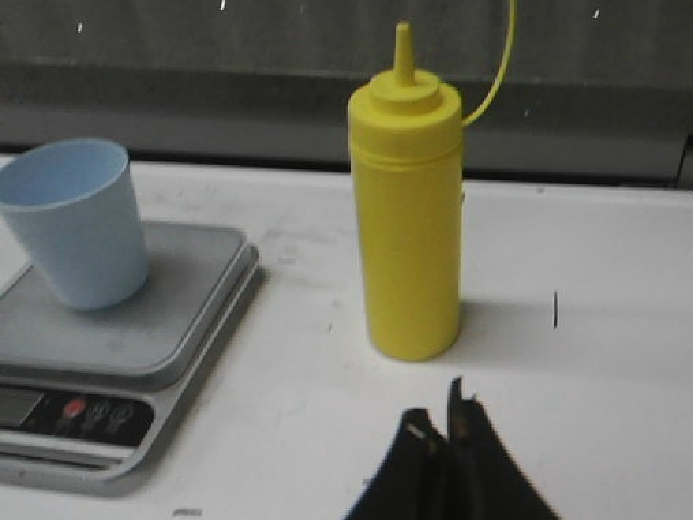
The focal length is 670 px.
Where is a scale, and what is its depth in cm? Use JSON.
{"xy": [98, 385], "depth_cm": 39.4}
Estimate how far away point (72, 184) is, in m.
0.427
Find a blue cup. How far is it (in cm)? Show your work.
Position in the image: (101, 269)
Edge pixels: (56, 142), (88, 308)
Apparent size = √((88 − 56)² + (308 − 142)²) = 169 px
Actual size ≈ 10.5 cm
Depth = focal length × actual size / apparent size = 670 × 10.5 / 169 = 41.6 cm
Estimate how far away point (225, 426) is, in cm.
39.7
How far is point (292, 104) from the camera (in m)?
0.582
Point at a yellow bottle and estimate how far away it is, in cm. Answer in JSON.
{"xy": [407, 124], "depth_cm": 33.1}
